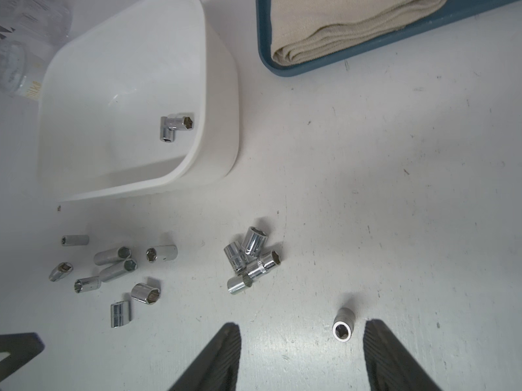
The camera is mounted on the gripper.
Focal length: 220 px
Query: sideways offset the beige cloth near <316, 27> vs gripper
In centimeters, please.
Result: Should be 2.2 centimeters right.
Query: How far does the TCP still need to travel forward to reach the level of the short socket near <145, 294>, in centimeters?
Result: Estimated 10.6 centimeters.
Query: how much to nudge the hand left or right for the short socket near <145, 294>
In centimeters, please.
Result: Something like 15.3 centimeters left.
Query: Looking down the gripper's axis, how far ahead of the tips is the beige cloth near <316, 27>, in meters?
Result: 0.157 meters along the approach axis.
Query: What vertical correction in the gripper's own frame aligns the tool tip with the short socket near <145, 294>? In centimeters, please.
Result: Move 10.1 centimeters down.
